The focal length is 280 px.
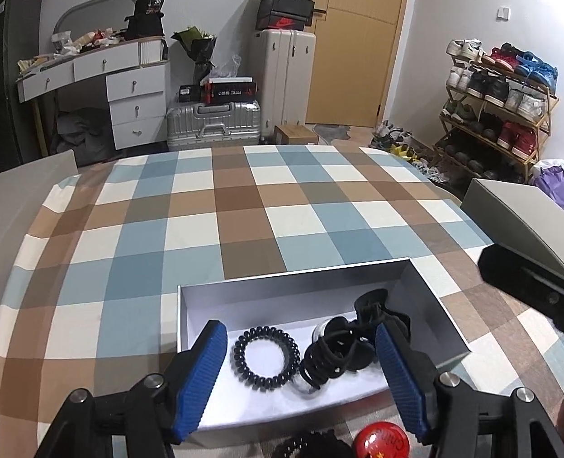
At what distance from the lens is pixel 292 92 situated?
1.49m

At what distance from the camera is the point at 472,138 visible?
1.37m

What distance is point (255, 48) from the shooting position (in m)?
1.48

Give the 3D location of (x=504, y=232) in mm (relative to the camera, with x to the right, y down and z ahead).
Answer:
(383, -5, 369)

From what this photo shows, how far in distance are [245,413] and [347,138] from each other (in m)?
2.07

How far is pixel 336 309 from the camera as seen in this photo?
228mm

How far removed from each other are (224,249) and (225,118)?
1.16m

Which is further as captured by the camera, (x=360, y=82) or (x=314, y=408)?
(x=360, y=82)

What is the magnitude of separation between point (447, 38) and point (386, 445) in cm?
232.7

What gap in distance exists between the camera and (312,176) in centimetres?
45.4

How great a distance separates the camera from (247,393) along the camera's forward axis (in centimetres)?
17.5

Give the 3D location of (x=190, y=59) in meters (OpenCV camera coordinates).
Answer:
(-0.620, -1.137, 1.530)

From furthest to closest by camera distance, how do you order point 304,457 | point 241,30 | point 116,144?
point 241,30 > point 116,144 > point 304,457

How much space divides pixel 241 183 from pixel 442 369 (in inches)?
14.14

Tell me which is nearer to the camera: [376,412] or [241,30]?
[376,412]

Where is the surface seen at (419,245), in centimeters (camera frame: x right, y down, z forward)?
(17.9, 1.9, 33.2)

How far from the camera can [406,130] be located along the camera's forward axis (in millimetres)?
2091

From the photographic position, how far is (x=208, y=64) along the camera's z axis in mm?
1526

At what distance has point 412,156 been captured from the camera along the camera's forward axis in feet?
5.03

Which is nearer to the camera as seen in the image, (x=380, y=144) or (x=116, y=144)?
(x=116, y=144)

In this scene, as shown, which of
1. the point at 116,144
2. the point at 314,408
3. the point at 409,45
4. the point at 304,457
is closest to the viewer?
the point at 314,408

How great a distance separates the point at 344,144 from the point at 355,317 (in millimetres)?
1812

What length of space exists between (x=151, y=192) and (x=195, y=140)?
101.7 centimetres
